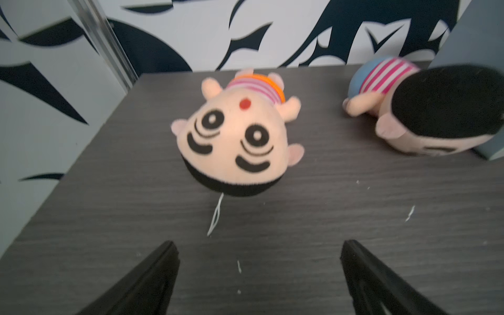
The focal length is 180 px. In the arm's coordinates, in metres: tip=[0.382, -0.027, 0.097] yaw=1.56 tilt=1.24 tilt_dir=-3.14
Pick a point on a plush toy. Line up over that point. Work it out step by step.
Plush toy: pixel (438, 108)
Going straight down, the gripper lands at: (259, 283)
Error right in the picture ≈ 0.179 m
Error up in the picture ≈ 0.119 m
Picture right, in the arm's axes = (cos(yaw), sin(yaw)) = (cos(1.56), sin(1.56)) = (0.011, 1.000)
Picture up, in the arm's axes = (-sin(yaw), cos(yaw)) = (-1.000, 0.011)
Move = error right * picture right + error up * picture up = 0.179 * (0.011, 1.000) + 0.119 * (-1.000, 0.011) = (-0.117, 0.180) m
Target = tip + move = (0.382, -0.027) + (-0.117, 0.180) = (0.265, 0.153) m
Distance to move = sqrt((-0.117)^2 + 0.180^2) = 0.215 m
Lined up already (within 0.02 m)? 0.215 >= 0.02, so no
